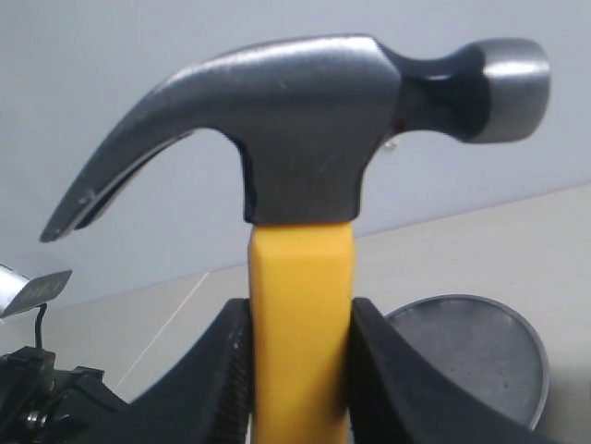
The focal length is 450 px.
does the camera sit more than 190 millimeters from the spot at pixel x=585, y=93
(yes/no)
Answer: yes
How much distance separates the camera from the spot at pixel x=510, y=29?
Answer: It's roughly 44.2 centimeters from the lens.
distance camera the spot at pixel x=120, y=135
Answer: About 8.9 centimeters from the camera.
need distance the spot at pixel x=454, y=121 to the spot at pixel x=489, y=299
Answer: Straight line: 38.4 centimeters.
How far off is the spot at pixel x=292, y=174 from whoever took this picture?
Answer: Roughly 9.0 centimeters.
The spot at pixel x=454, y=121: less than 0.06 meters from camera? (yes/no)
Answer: no
